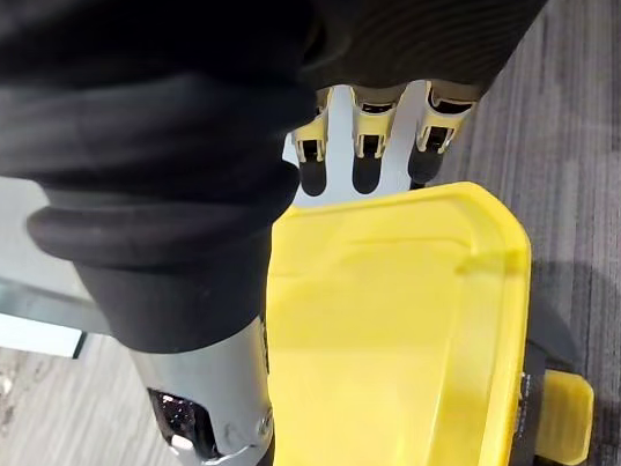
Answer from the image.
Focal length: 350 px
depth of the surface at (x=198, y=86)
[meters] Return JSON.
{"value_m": 0.045}
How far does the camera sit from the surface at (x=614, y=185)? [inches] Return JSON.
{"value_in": 23.4}
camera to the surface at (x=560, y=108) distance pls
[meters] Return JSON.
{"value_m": 0.721}
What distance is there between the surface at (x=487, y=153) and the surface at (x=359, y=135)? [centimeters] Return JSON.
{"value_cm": 76.2}
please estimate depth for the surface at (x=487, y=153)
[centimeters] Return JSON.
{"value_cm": 79.7}
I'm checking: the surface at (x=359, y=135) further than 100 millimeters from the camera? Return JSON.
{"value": true}
